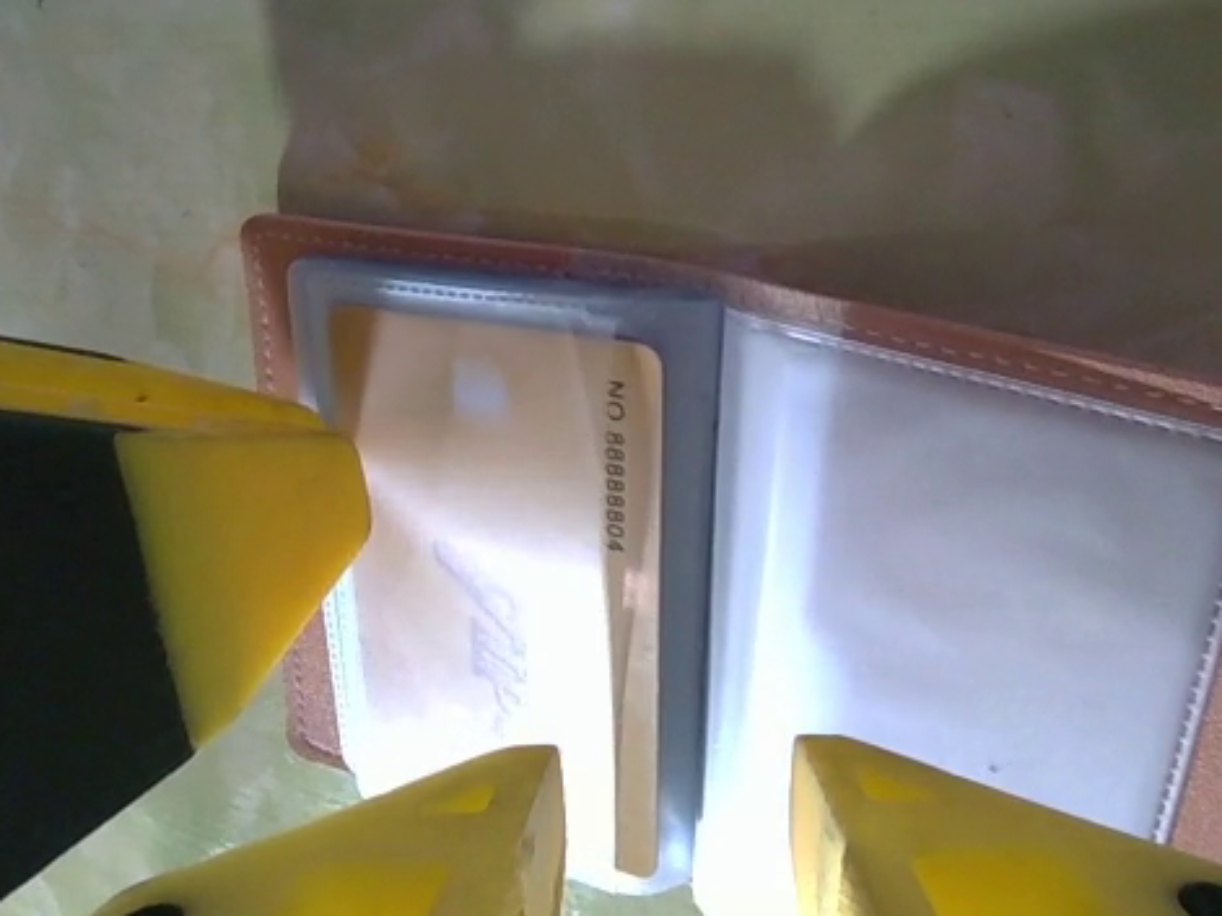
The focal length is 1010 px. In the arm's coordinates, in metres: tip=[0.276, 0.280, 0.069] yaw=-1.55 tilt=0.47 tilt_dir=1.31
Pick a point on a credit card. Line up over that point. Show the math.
Credit card: pixel (502, 548)
Spot straight below the gripper: (820, 586)
Offset right in the image ≈ -0.047 m
Offset up in the image ≈ -0.002 m
Image right, in the arm's axes = (cos(yaw), sin(yaw)) = (cos(-1.55), sin(-1.55)) = (0.021, -1.000)
Image up, in the arm's axes = (-sin(yaw), cos(yaw)) = (1.000, 0.021)
Move = offset right · image right + offset up · image up = -0.047 · (0.021, -1.000) + (-0.002) · (1.000, 0.021) = (-0.003, 0.047) m
Target = tip + move = (0.276, 0.280) + (-0.003, 0.047) = (0.273, 0.327) m
Distance to move = √((-0.003)² + 0.047²) = 0.047 m
Lined up before moving (within 0.02 m)? 0.047 ≥ 0.02, so no
